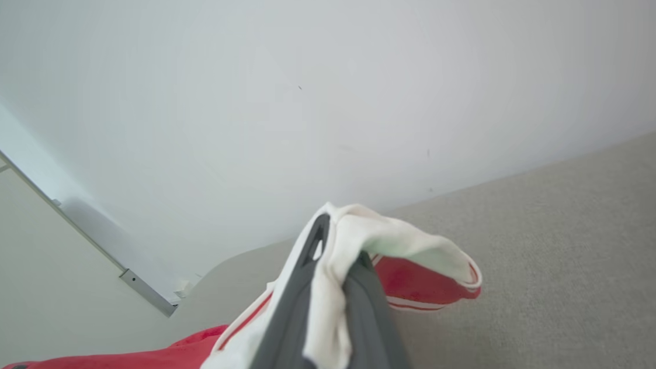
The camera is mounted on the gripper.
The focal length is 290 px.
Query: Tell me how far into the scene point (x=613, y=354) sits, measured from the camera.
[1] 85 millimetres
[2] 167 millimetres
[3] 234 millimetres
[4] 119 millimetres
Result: 2
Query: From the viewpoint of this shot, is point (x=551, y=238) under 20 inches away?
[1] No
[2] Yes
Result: 2
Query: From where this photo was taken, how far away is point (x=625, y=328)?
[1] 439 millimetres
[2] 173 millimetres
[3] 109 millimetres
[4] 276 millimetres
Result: 2
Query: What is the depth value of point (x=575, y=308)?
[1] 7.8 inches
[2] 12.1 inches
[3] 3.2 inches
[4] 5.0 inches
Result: 1
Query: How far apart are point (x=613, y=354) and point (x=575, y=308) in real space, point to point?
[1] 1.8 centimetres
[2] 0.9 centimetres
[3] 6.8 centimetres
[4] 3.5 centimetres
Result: 4
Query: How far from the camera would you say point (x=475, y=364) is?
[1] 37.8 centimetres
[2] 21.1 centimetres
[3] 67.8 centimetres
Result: 2
